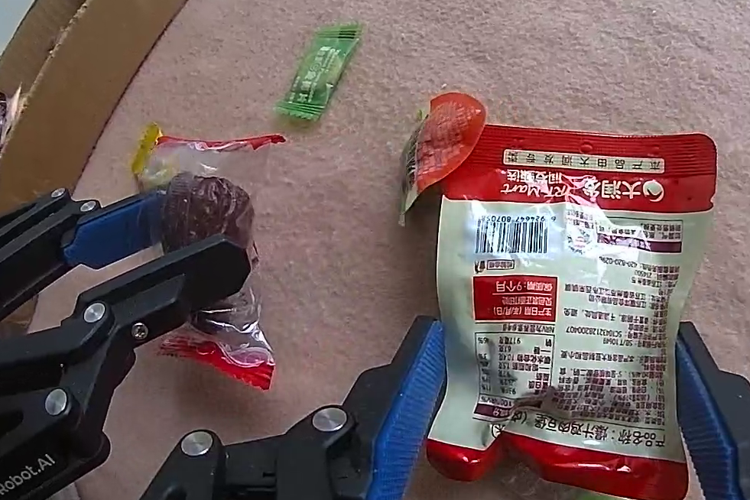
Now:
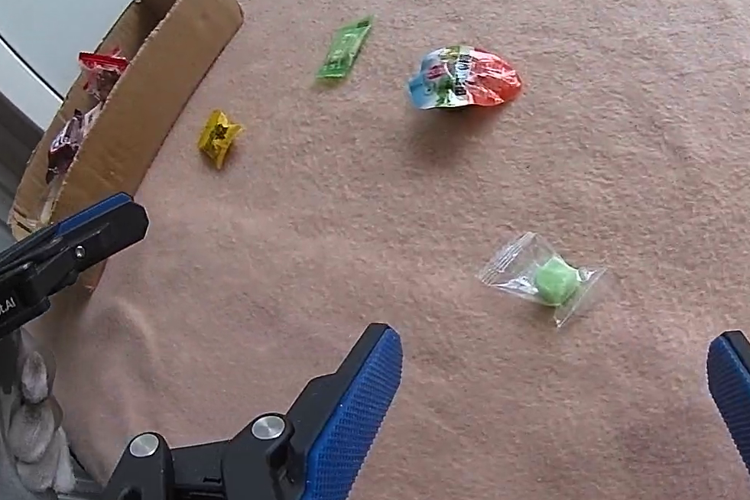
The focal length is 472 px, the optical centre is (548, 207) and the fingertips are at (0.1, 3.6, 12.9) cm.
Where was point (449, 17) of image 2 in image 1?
[469, 51]
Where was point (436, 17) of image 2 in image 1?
[451, 46]
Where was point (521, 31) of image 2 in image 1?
[573, 102]
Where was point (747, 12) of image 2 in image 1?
out of view
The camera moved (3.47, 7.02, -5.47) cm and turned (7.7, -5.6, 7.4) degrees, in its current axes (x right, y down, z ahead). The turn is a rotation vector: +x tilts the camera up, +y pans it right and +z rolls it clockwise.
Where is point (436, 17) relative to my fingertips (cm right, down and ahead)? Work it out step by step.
In image 1: (451, 46)
Lens distortion: too large to triangulate
Depth by eye ≈ 24.1 cm
Right of the camera ≈ -6.2 cm
Down from the camera ≈ -10.5 cm
From the fingertips = (right, down, depth) − fingertips = (-6.2, -10.5, 24.1) − (0.1, 3.6, 12.9) = (-6.3, -14.1, 11.2) cm
Between the fingers? no
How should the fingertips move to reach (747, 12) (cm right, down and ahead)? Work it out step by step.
In image 1: out of view, so can't triangulate
Depth by eye ≈ 20.2 cm
Right of the camera ≈ 9.7 cm
Down from the camera ≈ -9.5 cm
From the fingertips = (right, down, depth) − fingertips = (9.7, -9.5, 20.2) − (0.1, 3.6, 12.9) = (9.6, -13.1, 7.3) cm
Between the fingers? no
